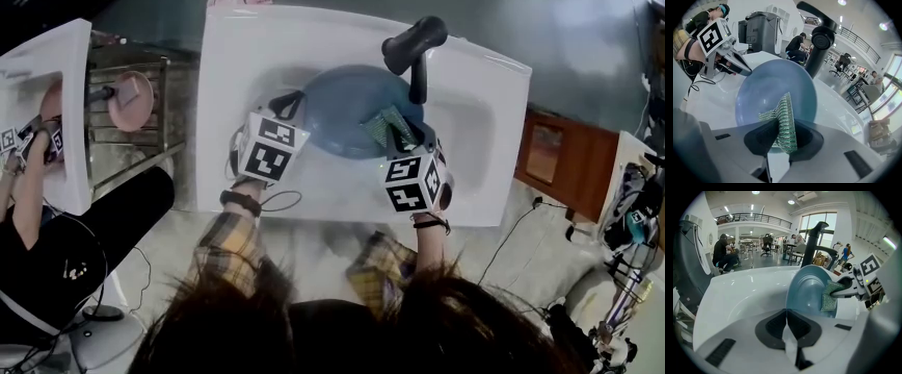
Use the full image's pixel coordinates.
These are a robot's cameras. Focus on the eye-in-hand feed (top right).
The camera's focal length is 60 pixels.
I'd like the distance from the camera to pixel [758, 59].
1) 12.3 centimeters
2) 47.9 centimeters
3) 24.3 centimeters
3)
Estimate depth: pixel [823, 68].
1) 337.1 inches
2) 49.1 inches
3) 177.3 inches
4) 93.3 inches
4)
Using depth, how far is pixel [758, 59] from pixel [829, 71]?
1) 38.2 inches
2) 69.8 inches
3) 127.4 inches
3)
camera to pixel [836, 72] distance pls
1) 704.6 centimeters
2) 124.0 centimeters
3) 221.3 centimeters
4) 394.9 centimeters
3)
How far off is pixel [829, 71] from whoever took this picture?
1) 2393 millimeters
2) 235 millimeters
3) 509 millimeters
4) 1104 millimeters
1)
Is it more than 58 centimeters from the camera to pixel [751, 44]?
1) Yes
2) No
1)
